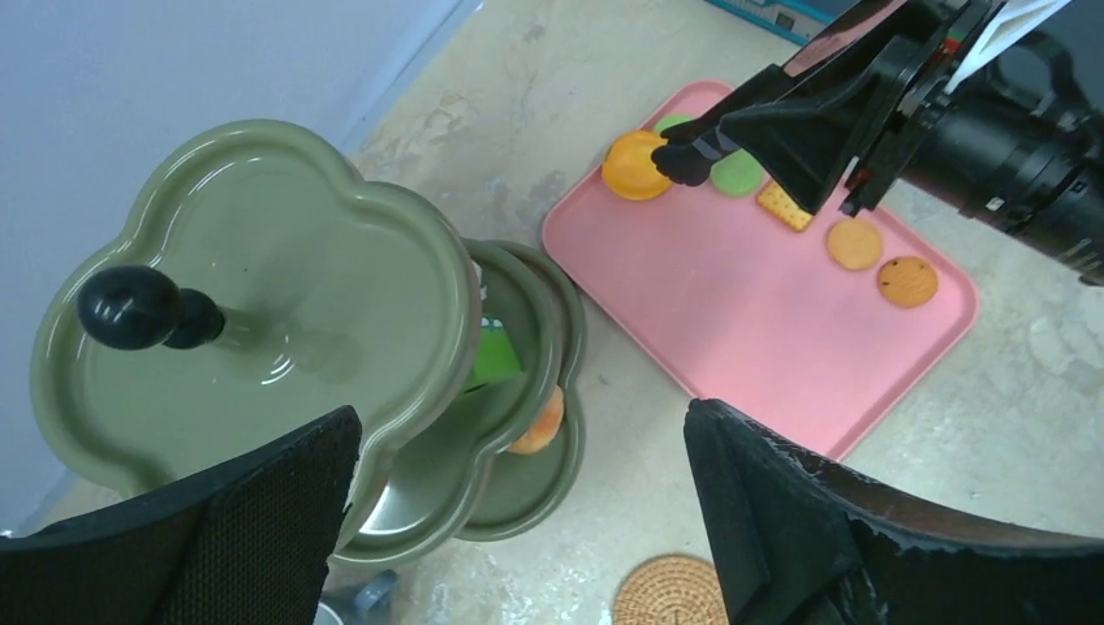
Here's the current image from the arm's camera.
### Which is nearest the camera out of the black knob and the tray at (768,326)?
the black knob

